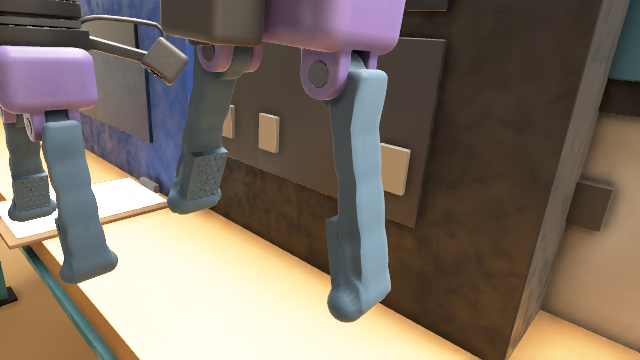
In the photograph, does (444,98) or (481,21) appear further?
(444,98)

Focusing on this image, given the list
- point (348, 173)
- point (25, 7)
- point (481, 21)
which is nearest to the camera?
point (348, 173)

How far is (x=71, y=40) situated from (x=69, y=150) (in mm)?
64

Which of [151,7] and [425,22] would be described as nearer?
[425,22]

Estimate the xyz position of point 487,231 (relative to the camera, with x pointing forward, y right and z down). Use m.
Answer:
(0.454, 0.192, 0.059)

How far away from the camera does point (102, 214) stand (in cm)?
77.7

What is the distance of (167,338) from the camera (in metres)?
0.491

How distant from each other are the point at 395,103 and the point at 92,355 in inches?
60.14

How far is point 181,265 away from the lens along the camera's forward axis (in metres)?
0.647

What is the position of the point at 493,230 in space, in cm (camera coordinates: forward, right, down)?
(44.9, 19.6, 5.7)

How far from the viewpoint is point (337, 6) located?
12.0 centimetres

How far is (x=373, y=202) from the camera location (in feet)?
0.494

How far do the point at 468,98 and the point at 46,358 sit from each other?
1683mm

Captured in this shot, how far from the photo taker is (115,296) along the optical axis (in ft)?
1.840

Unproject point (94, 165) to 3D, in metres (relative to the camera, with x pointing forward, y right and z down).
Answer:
(1.084, -0.615, -0.040)

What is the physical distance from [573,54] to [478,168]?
0.465 ft

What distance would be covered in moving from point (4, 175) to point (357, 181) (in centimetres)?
113.9

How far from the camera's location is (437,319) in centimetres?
52.3

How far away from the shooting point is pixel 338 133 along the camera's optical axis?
0.466ft

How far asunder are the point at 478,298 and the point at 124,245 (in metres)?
0.576

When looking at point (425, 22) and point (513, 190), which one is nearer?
point (513, 190)

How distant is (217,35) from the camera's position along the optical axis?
0.122 meters

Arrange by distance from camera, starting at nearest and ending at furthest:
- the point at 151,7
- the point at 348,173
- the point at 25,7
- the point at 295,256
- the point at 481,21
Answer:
the point at 348,173
the point at 25,7
the point at 481,21
the point at 295,256
the point at 151,7
